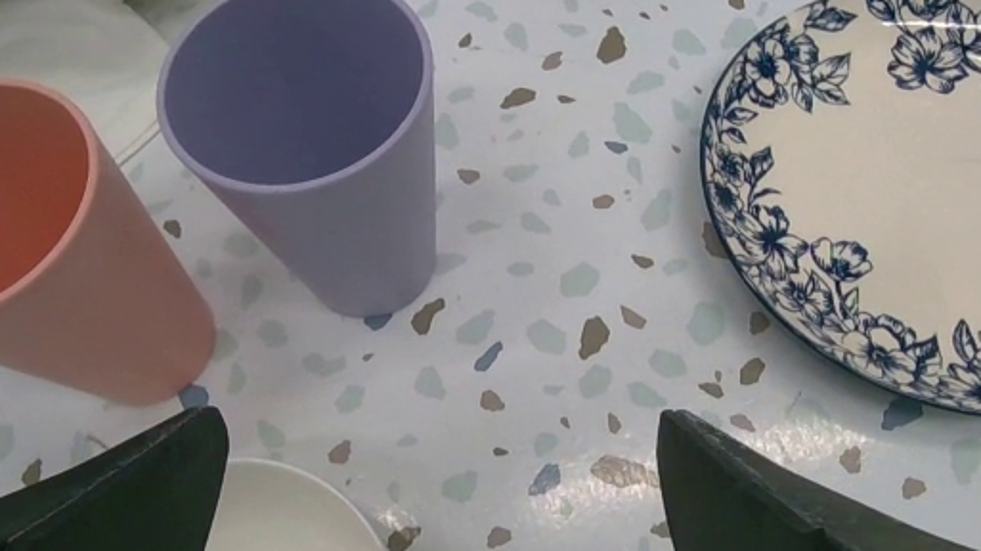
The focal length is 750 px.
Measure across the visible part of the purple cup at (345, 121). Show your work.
True span ≈ 8.0 cm
Edge pixels: (244, 221), (428, 40)
Span in the image = sqrt((428 - 244)^2 + (221 - 40)^2) = 258 px
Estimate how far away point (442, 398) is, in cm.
31.7
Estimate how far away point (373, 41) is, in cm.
25.7
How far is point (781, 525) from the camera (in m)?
0.090
